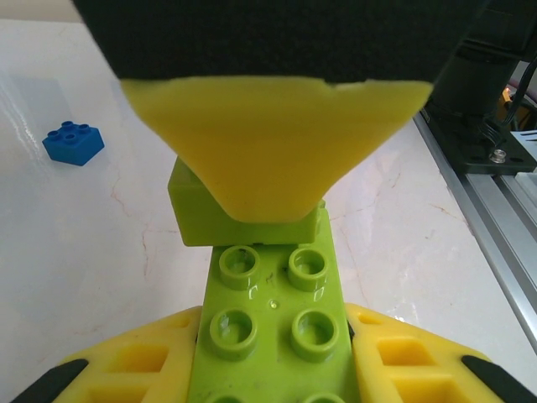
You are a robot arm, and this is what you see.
Advising a photographer using on-camera flash on two matching objects: which risks being overexposed, the long lime green lego brick at (273, 344) or the blue brick at (73, 144)?
=> The long lime green lego brick
After rotating the photo 90 degrees clockwise, is the long lime green lego brick at (273, 344) higher or lower than the blue brick at (73, 144)?
=> Lower
Would the lens need a longer focus distance for the blue brick at (73, 144) than for the long lime green lego brick at (273, 344)?
=> Yes
To slide the long lime green lego brick at (273, 344) until it touches the blue brick at (73, 144), which way, right or left, must the long lime green lego brick at (273, 344) be pushed as seen in the image?
=> Left
